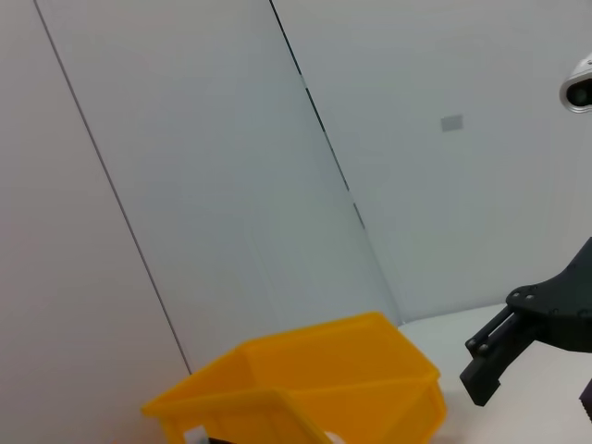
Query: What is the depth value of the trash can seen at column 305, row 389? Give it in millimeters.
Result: 561 mm
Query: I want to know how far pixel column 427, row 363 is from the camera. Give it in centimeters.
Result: 47.2 cm
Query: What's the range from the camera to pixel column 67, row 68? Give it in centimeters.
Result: 62.3 cm
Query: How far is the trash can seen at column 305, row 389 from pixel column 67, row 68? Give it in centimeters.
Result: 42.8 cm
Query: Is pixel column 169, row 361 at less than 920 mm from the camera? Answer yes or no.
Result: yes
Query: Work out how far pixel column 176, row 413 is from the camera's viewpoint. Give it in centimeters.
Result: 48.4 cm
